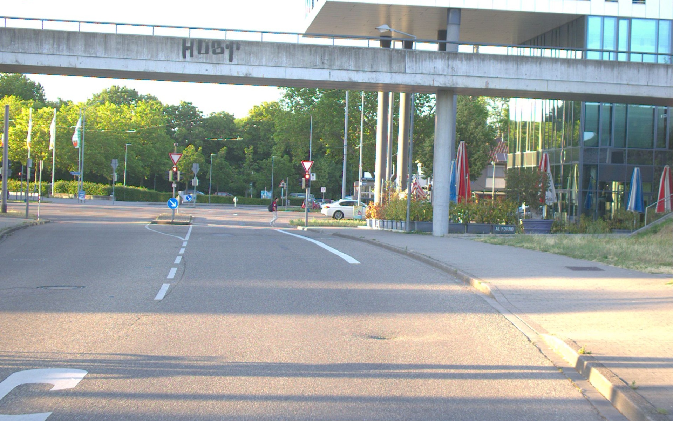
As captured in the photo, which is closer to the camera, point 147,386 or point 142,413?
point 142,413

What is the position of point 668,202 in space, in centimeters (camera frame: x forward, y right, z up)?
(5021, 1397, 15)

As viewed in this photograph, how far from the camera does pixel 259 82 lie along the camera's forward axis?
46.5 m

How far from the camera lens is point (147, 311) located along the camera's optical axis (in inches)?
602

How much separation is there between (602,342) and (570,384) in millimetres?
2208

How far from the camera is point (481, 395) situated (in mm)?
9200

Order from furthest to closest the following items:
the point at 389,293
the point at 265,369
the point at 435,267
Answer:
the point at 435,267, the point at 389,293, the point at 265,369

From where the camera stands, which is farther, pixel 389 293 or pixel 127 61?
pixel 127 61

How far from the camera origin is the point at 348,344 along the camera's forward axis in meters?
12.2

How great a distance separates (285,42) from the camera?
43385 millimetres

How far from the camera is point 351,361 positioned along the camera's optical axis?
1096 cm

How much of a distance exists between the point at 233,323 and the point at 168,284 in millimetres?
5982

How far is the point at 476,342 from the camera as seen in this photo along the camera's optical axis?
12.4 meters

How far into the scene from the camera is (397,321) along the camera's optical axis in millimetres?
14511

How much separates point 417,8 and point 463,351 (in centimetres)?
4643

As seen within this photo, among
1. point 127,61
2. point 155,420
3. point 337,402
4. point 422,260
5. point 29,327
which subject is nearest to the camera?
point 155,420

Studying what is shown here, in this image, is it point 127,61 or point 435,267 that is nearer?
point 435,267

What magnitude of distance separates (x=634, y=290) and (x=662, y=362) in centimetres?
813

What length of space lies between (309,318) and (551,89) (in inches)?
1239

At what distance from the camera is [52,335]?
12615mm

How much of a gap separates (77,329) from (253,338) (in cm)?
206

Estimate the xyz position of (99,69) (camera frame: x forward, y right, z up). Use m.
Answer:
(43.26, -8.45, 4.89)

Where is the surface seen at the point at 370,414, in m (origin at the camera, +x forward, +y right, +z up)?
(8.35, 0.25, -1.44)
